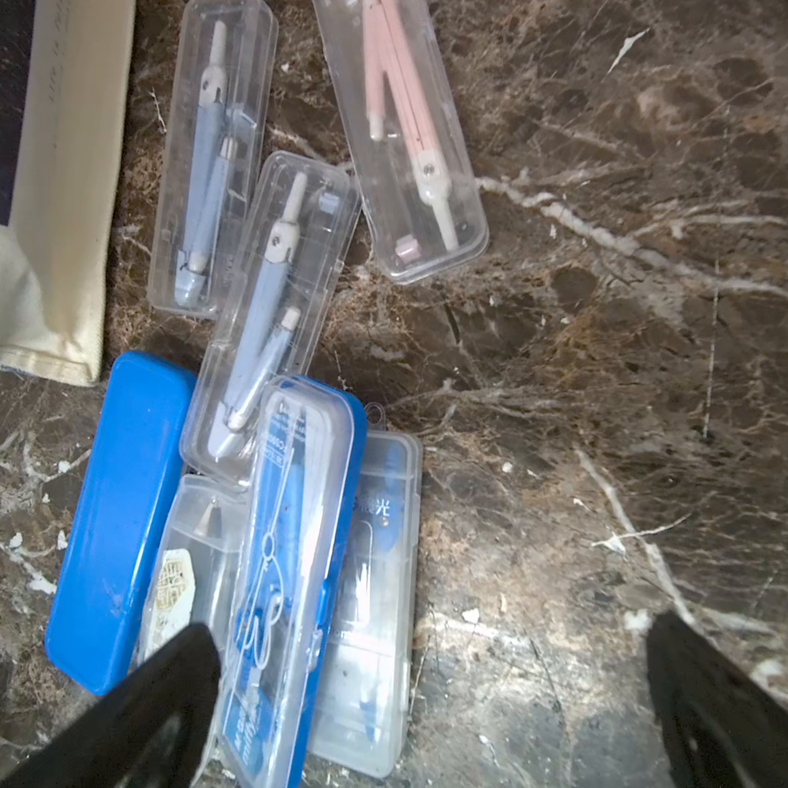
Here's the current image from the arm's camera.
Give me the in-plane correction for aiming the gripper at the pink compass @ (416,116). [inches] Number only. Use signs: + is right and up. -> [-0.3, +4.0]
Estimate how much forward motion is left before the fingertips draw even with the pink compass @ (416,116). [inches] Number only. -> 5.7
